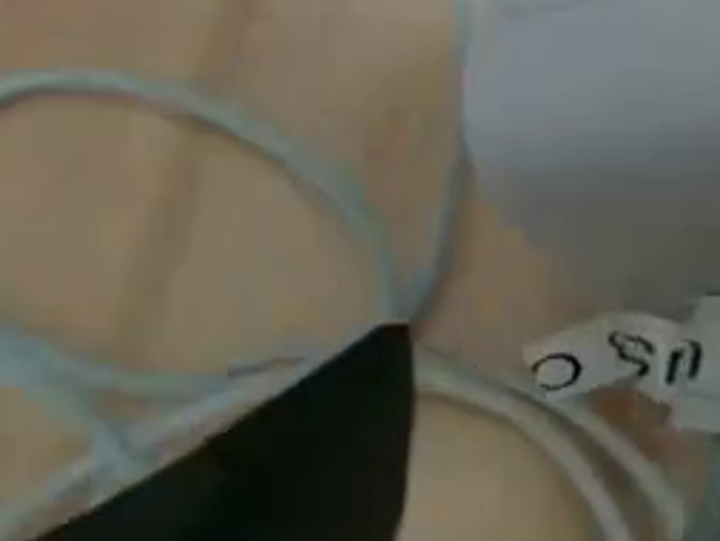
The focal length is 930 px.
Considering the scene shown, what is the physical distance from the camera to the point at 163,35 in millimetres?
221

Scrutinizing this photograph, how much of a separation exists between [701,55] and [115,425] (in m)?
0.139

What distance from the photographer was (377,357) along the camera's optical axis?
9.5 centimetres

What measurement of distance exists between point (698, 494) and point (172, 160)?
0.127m

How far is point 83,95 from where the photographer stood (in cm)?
21.8

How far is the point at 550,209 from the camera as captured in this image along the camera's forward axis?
10.0 centimetres

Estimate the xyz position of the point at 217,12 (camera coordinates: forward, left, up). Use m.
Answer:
(0.221, 0.032, 0.060)

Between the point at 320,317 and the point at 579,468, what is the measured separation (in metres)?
0.058

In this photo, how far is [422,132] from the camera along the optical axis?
200 millimetres

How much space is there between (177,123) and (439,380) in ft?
0.270

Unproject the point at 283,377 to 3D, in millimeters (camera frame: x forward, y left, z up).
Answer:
(184, 13, -20)

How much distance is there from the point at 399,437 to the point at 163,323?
10.6 cm

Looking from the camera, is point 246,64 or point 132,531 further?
point 246,64

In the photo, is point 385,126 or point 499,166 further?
point 385,126

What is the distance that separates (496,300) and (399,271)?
0.020 metres

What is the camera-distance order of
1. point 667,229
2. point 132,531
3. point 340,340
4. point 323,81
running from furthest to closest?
point 323,81 > point 340,340 > point 667,229 > point 132,531

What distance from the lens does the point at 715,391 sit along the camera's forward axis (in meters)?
0.096

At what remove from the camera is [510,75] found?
0.313 ft

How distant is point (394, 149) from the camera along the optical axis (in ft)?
0.653

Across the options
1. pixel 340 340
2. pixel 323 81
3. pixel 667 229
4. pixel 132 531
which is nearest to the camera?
pixel 132 531

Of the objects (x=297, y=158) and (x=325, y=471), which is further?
(x=297, y=158)

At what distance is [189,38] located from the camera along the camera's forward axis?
21.9 cm

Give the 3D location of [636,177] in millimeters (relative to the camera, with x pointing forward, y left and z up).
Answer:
(90, -28, 9)
